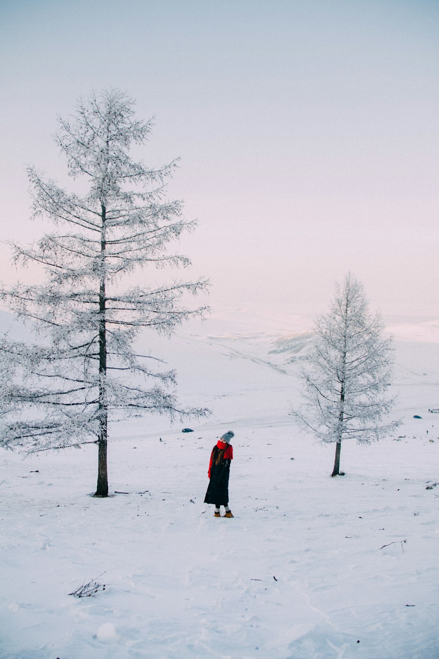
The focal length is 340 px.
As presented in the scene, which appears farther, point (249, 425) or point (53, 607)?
point (249, 425)

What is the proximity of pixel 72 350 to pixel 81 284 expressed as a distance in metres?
1.87

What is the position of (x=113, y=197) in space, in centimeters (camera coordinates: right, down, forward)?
(-312, -388, 1004)

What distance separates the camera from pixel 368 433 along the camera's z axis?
15844mm

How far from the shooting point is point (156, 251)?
1020 centimetres

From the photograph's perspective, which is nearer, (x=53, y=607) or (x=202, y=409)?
(x=53, y=607)

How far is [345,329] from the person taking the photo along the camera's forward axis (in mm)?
14977

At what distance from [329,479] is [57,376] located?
1065 cm

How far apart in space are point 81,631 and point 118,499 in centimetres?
725

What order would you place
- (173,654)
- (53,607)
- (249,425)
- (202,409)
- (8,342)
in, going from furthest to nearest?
(249,425)
(202,409)
(8,342)
(53,607)
(173,654)

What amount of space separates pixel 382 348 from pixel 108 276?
1158 centimetres

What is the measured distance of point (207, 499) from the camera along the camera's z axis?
8.46 m

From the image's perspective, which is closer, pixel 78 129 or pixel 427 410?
pixel 78 129

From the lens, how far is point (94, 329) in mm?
9375

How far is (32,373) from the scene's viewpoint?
888 cm

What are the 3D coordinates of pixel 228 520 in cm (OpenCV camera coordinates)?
(22, 449, 801)

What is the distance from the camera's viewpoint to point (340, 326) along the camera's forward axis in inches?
600

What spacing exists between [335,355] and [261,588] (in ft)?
38.1

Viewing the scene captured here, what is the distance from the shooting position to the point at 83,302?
31.5 feet

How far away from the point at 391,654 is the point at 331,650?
0.55 meters

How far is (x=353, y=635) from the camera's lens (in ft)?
11.6

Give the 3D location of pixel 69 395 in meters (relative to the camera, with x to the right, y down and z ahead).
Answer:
(-4.77, 2.09, 10.84)

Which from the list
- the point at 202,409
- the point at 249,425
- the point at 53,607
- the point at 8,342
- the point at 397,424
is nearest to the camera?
the point at 53,607
